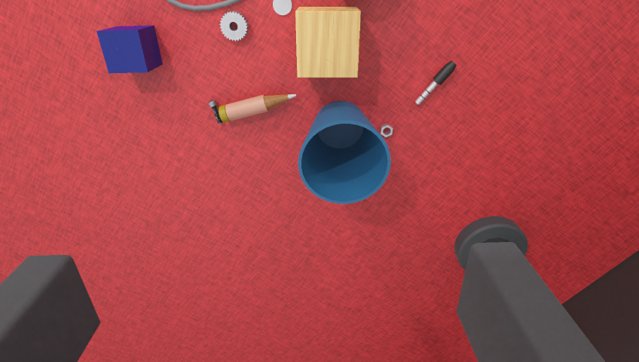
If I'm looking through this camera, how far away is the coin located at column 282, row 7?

370 mm

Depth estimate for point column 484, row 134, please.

434 mm

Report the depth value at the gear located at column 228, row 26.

371 mm

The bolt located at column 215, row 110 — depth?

416 mm

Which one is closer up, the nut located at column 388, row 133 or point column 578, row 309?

the nut located at column 388, row 133

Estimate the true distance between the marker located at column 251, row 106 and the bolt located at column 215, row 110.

45 mm

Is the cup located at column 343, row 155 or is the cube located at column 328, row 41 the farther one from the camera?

the cup

